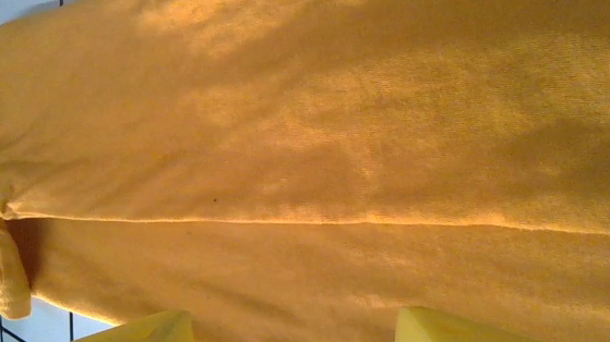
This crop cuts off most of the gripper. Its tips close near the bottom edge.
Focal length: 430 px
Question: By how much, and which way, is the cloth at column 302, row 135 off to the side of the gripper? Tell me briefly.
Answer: Close to 5 millimeters to the right.

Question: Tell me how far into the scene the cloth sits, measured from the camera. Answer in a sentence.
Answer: Its depth is about 171 millimeters.

